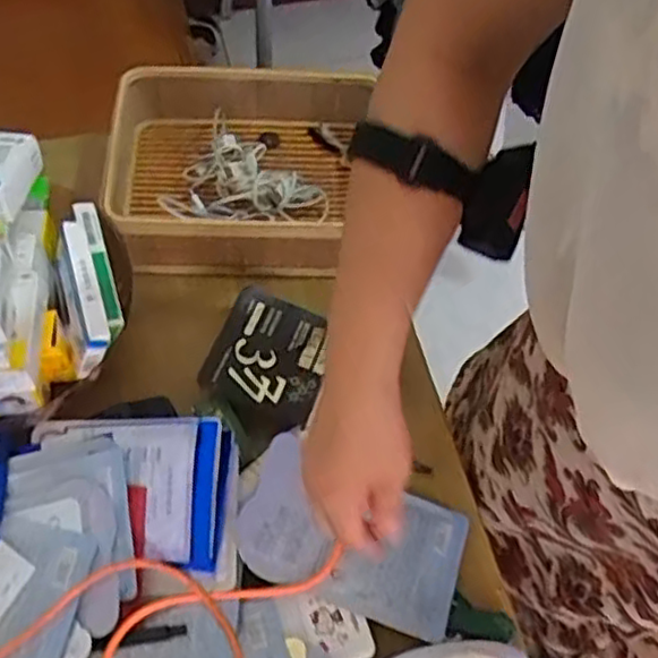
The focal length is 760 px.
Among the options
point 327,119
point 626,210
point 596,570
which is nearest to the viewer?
point 626,210

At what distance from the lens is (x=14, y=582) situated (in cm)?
58.1

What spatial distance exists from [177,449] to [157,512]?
0.052 metres

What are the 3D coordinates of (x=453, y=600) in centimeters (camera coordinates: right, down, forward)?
(10.5, 23.0, 64.0)

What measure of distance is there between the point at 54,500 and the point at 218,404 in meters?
0.159

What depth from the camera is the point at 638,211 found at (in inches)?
11.49

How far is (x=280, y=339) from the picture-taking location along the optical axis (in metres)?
0.717

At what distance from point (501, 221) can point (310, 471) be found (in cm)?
19.6

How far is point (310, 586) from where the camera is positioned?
24.13 inches

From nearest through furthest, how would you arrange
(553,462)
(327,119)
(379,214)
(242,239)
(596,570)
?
(379,214) → (553,462) → (596,570) → (242,239) → (327,119)

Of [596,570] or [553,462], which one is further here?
[596,570]

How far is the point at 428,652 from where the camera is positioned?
23.57 inches

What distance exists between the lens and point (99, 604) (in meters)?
0.569

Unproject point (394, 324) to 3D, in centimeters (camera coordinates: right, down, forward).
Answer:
(3.9, -0.3, 45.4)

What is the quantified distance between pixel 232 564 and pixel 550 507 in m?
0.250

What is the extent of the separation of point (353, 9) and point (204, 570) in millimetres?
1493

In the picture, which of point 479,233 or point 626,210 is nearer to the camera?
point 626,210

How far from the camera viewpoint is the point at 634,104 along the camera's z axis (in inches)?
10.46

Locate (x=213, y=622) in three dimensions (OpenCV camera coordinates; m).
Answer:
(-0.090, 0.229, 0.588)

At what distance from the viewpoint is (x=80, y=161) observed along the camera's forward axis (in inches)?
34.33

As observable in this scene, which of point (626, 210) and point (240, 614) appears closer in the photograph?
point (626, 210)

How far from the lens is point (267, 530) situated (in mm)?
628

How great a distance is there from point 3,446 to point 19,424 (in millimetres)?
23
